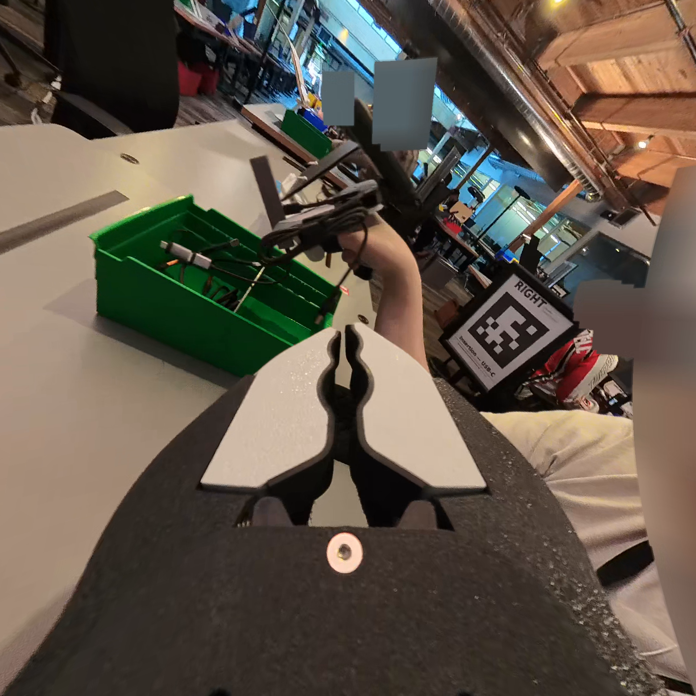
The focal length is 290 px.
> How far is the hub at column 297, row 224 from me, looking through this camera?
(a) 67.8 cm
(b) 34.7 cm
(b) 34.7 cm
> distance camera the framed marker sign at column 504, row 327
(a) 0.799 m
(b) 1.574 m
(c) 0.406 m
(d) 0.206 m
(a) 0.799 m
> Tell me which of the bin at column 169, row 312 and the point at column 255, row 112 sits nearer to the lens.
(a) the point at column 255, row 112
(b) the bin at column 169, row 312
(b) the bin at column 169, row 312
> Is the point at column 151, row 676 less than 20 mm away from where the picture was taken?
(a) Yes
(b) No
(b) No
